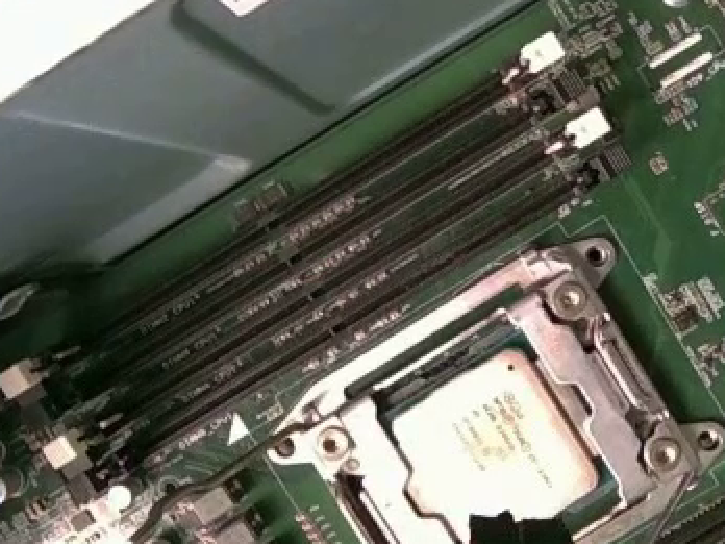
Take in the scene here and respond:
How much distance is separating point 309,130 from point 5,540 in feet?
0.443

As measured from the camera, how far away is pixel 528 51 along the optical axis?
0.609 ft

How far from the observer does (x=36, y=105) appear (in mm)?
104

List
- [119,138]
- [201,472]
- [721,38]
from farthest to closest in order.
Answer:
[201,472] > [721,38] > [119,138]

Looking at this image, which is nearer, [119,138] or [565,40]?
[119,138]

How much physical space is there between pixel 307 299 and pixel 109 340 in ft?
0.173

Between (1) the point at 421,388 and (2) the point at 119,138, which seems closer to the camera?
(2) the point at 119,138

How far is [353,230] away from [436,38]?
5.2cm

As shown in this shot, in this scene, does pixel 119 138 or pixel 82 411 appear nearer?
pixel 119 138

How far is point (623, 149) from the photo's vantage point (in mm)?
202

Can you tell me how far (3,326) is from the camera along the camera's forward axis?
0.226m

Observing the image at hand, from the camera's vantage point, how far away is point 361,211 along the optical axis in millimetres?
210

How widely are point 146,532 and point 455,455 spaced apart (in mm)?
84

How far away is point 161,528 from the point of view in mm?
226

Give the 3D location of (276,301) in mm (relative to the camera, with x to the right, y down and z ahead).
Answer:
(-21, 7, 215)

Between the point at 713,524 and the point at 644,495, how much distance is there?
0.76 inches

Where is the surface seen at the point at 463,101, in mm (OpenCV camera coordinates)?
(25, -43, 203)

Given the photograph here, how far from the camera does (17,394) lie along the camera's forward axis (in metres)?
0.216

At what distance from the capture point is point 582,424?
7.99 inches

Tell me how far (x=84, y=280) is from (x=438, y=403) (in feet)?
0.317

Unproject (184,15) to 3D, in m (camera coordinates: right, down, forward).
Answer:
(-0.021, -0.030, 0.099)

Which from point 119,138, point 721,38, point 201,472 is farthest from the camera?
point 201,472

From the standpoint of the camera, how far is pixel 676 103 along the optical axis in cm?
19.9
